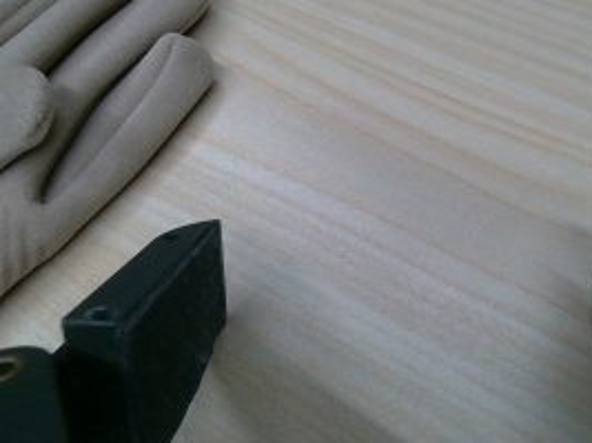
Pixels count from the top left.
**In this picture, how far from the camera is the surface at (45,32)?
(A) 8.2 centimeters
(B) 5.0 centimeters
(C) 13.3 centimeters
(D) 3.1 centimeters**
C

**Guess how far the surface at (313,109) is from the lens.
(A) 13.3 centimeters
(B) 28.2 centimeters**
A

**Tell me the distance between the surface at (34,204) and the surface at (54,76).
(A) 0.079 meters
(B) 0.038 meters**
B

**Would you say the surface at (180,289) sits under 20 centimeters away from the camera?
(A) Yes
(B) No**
A

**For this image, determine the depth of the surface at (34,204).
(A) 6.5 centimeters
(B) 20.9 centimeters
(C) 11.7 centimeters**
C

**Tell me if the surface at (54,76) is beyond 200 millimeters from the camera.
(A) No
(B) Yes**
A

